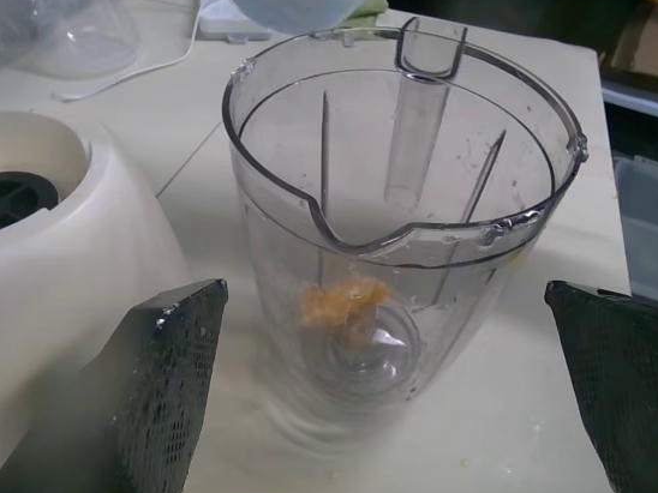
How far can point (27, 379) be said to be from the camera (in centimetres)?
20.1

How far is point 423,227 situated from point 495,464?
0.628ft

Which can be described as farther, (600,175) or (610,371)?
(600,175)

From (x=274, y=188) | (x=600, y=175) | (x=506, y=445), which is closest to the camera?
(x=274, y=188)

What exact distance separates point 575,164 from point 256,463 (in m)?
0.21

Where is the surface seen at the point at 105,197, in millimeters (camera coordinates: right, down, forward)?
(-90, -20, 193)

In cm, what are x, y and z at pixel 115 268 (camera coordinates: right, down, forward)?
(-9.1, 0.9, 20.4)

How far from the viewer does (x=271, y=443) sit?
10.31 inches

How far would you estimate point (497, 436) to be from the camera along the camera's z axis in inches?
10.51

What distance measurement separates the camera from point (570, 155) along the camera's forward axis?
0.500 feet

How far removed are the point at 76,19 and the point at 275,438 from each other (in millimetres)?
512

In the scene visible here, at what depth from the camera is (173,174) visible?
0.41m

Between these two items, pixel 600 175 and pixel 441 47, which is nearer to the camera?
pixel 441 47

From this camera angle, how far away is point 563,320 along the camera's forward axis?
0.09m

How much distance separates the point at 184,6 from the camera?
63.7cm

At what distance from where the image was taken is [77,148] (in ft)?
0.68

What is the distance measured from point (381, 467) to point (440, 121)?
184mm

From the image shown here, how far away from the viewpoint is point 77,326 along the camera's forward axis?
0.661 ft

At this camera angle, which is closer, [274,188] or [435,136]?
[274,188]

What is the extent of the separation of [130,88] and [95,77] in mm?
44

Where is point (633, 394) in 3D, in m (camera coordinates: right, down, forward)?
(0.046, 0.023, 0.070)

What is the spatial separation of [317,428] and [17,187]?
7.63 inches

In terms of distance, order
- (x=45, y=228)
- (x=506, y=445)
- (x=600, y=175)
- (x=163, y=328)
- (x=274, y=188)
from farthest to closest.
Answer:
1. (x=600, y=175)
2. (x=506, y=445)
3. (x=45, y=228)
4. (x=274, y=188)
5. (x=163, y=328)
